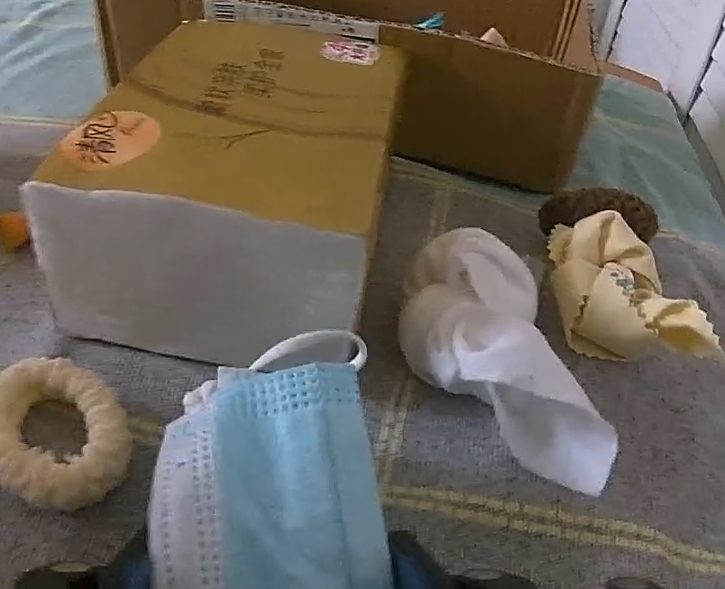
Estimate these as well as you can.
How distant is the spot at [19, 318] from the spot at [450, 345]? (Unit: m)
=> Best guess: 0.140 m.
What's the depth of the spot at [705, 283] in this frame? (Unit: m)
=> It's 0.254 m away.
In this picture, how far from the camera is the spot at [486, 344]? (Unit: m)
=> Close to 0.174 m.
